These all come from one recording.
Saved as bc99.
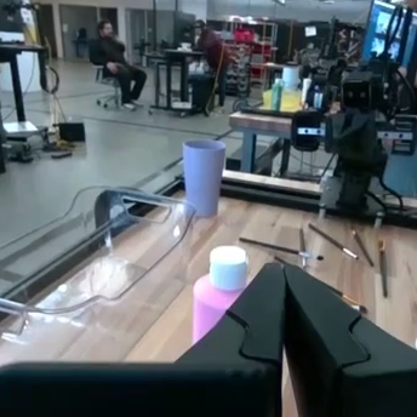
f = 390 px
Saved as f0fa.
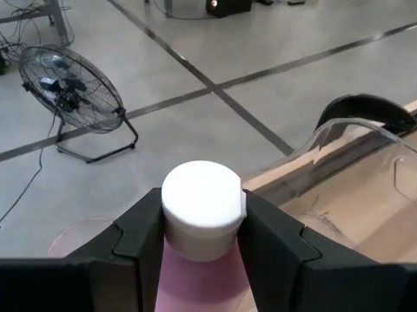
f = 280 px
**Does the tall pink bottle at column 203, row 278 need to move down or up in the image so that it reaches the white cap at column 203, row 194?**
up

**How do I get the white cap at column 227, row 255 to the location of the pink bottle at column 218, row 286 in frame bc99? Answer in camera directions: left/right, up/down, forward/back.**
1 cm to the left, 2 cm down, 0 cm forward

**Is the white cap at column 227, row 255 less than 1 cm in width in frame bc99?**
nope

